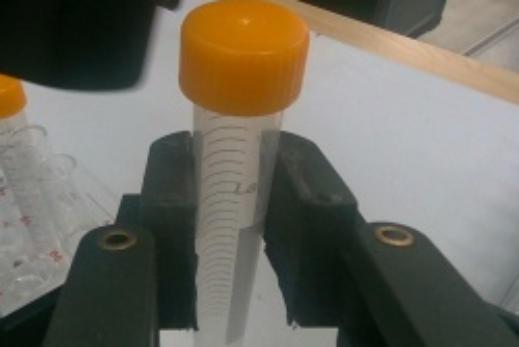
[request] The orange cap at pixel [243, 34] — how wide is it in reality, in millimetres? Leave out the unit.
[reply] 19
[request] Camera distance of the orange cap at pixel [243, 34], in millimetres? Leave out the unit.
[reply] 67
